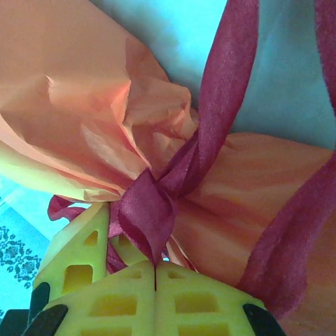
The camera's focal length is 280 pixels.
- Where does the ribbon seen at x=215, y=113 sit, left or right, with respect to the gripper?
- Hmm, right.
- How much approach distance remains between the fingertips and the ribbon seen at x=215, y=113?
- About 2.1 cm, forward only.
